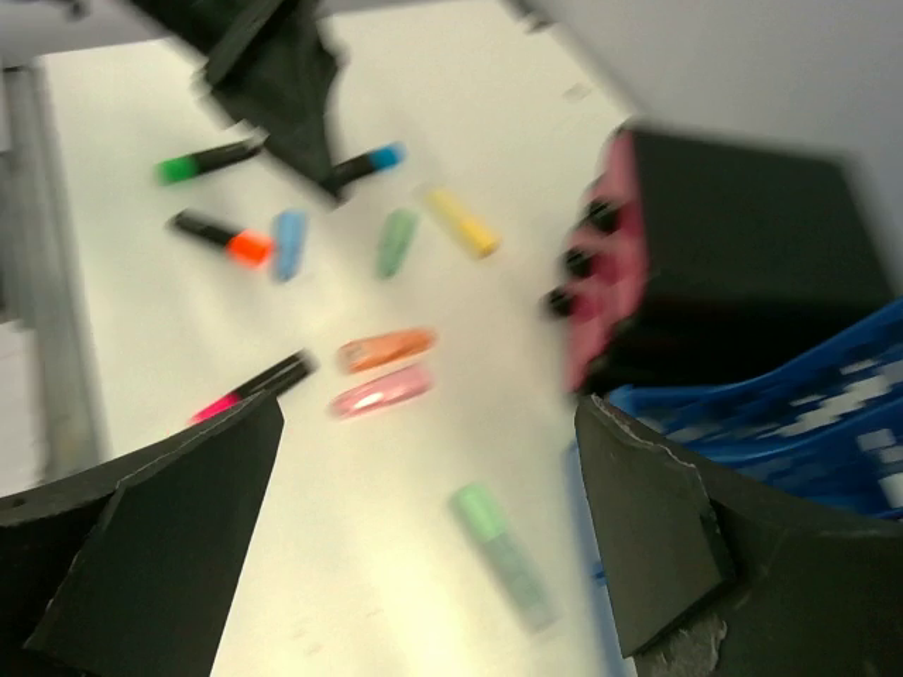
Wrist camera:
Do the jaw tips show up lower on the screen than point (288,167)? Yes
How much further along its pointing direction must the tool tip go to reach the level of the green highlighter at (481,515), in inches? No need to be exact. 4 in
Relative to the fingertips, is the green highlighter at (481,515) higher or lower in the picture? Lower
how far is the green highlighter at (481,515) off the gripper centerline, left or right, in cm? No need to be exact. Right by 3 cm
